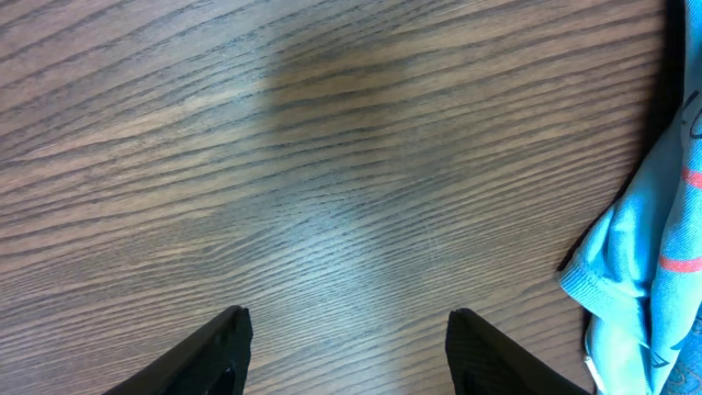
### How much does the wrist need to advance for the fingertips to be even with the cloth located at (632, 273)?
Along where the gripper points, the separation between its tips and the cloth located at (632, 273) is 8.8 cm.

### Left or right: which way must the jaws travel to line up with the cloth located at (632, 273)?
The cloth located at (632, 273) lies to the gripper's right.

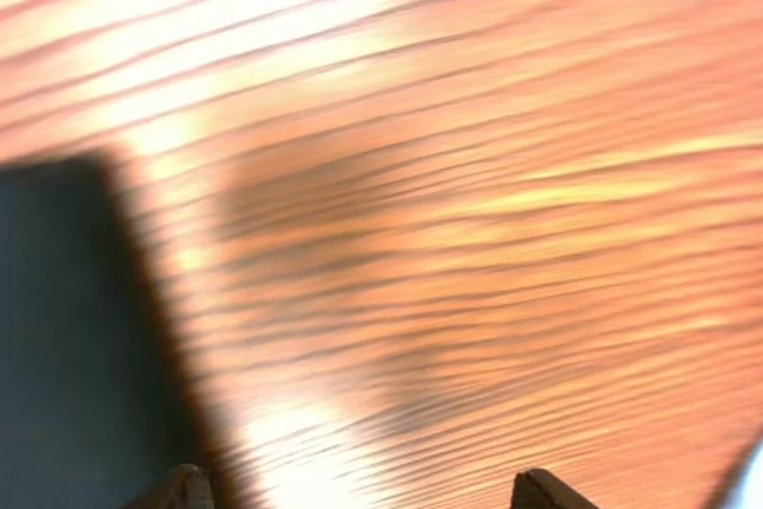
### How much does the wrist need to advance for the fingertips to be even with the black fabric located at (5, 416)?
Along where the gripper points, the separation between its tips and the black fabric is 7.6 cm.

### Left or right: which way must the jaws travel to line up with the black fabric?
The black fabric lies to the gripper's left.

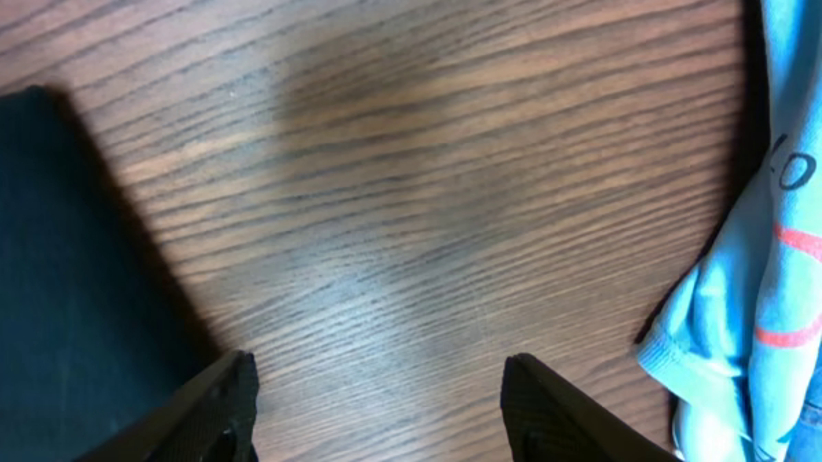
### How much does the wrist need to advance for the fingertips to be even with the cloth located at (729, 349)?
Along where the gripper points, the separation between its tips and the cloth located at (729, 349) is 8.6 cm.

### Left or right: which way must the jaws travel to line up with the black fabric located at (72, 354)?
The black fabric located at (72, 354) lies to the gripper's left.

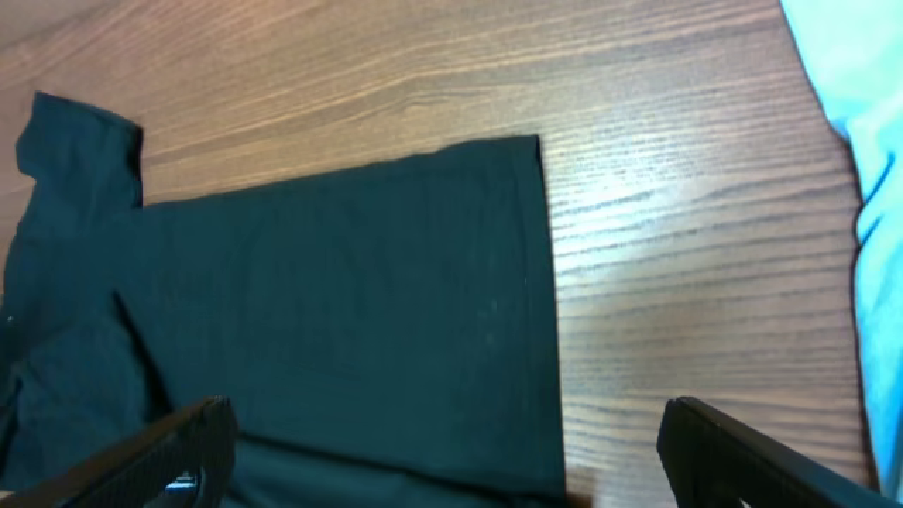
### How much does the wrist need to advance for the fingertips to be even with the cloth located at (333, 297)?
Along where the gripper points, the separation between its tips and the cloth located at (333, 297) is 23.6 cm.

### Left or right: which way must the jaws travel to line up with the cloth located at (333, 297)?
The cloth located at (333, 297) lies to the gripper's left.

